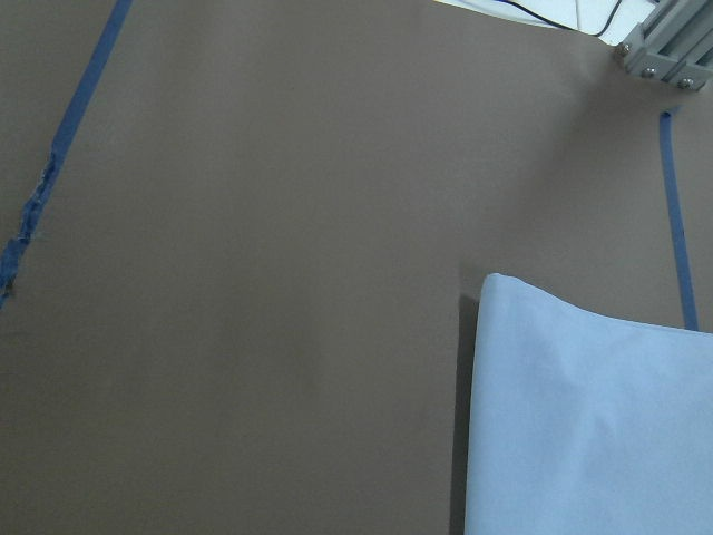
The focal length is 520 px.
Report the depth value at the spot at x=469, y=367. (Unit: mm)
294 millimetres.
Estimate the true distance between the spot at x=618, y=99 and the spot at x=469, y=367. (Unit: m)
0.255 metres.
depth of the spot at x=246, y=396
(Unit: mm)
264 millimetres.
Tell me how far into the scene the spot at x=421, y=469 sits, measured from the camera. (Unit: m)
0.267 metres.
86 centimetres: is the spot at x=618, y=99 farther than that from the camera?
Nope.
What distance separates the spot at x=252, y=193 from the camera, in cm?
30.9 centimetres.
